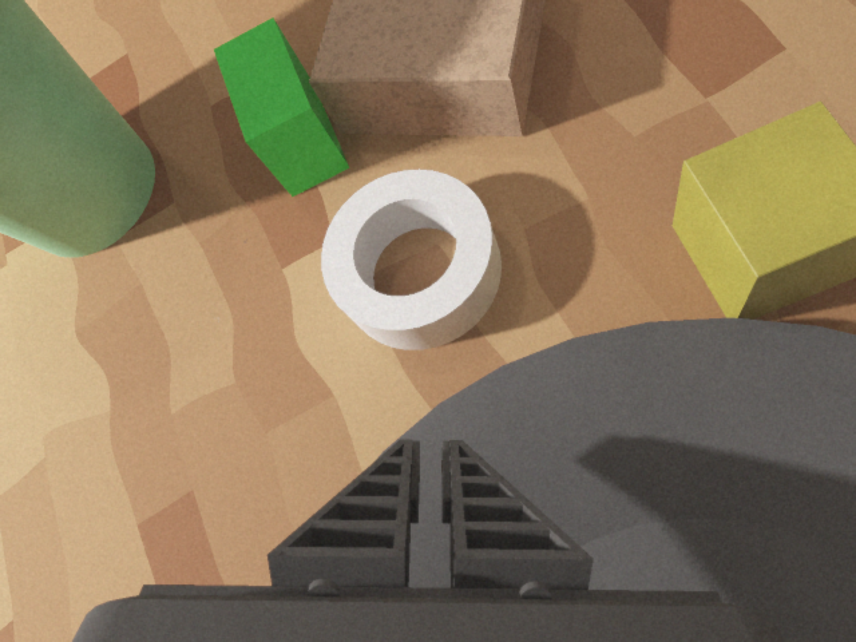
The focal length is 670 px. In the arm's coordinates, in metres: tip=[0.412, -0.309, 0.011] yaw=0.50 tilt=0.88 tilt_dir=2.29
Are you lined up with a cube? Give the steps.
Cube: at (772, 213)
Going straight down, the gripper lands at: (452, 466)
Error right in the picture: about 0.082 m
Error up in the picture: about 0.054 m
Picture right, in the arm's axes = (cos(yaw), sin(yaw)) = (cos(0.50), sin(0.50)) = (0.878, 0.479)
Picture up, in the arm's axes = (-sin(yaw), cos(yaw)) = (-0.479, 0.878)
Move = error right * picture right + error up * picture up = 0.082 * (0.878, 0.479) + 0.054 * (-0.479, 0.878) = (0.046, 0.087) m
Goal = tip + move = (0.412, -0.309) + (0.046, 0.087) = (0.458, -0.222) m
Distance to move = sqrt(0.046^2 + 0.087^2) = 0.098 m
Lined up (within 0.02 m)? 0.098 >= 0.02, so no
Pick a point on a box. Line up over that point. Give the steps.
Box: at (428, 66)
Going straight down, the gripper lands at: (452, 466)
Error right in the picture: about -0.004 m
Error up in the picture: about 0.120 m
Picture right, in the arm's axes = (cos(yaw), sin(yaw)) = (cos(0.50), sin(0.50)) = (0.878, 0.479)
Picture up, in the arm's axes = (-sin(yaw), cos(yaw)) = (-0.479, 0.878)
Move = error right * picture right + error up * picture up = -0.004 * (0.878, 0.479) + 0.120 * (-0.479, 0.878) = (-0.061, 0.103) m
Goal = tip + move = (0.412, -0.309) + (-0.061, 0.103) = (0.351, -0.206) m
Distance to move = sqrt((-0.061)^2 + 0.103^2) = 0.120 m
Lined up already (within 0.02 m)? 0.120 >= 0.02, so no
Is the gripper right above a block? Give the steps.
Block: at (280, 109)
Going straight down, the gripper lands at: (452, 466)
Error right in the picture: about -0.051 m
Error up in the picture: about 0.109 m
Picture right, in the arm's axes = (cos(yaw), sin(yaw)) = (cos(0.50), sin(0.50)) = (0.878, 0.479)
Picture up, in the arm's axes = (-sin(yaw), cos(yaw)) = (-0.479, 0.878)
Move = error right * picture right + error up * picture up = -0.051 * (0.878, 0.479) + 0.109 * (-0.479, 0.878) = (-0.097, 0.071) m
Goal = tip + move = (0.412, -0.309) + (-0.097, 0.071) = (0.315, -0.238) m
Distance to move = sqrt((-0.097)^2 + 0.071^2) = 0.120 m
Lined up (within 0.02 m)? 0.120 >= 0.02, so no
